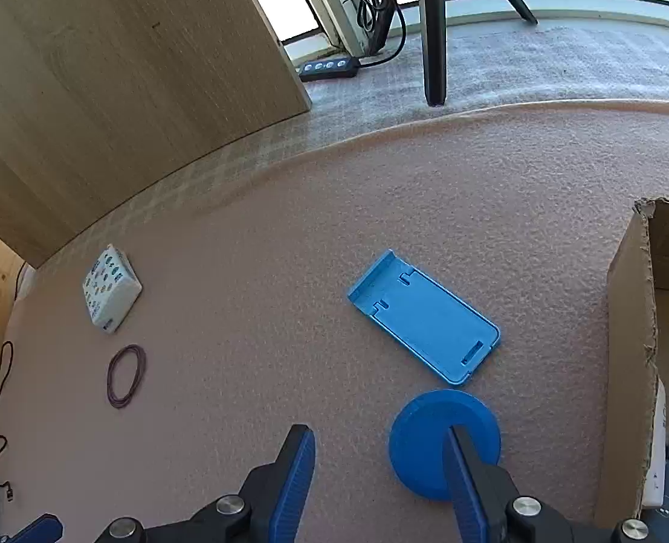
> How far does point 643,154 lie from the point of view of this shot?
Around 16.9 centimeters.
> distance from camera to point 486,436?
Around 12.8 centimeters.
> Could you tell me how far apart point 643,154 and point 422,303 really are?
Around 17.9 centimeters.
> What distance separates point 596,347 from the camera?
Around 13.6 centimeters.
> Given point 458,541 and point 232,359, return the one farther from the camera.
Point 232,359.
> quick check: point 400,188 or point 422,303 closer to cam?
Point 422,303.
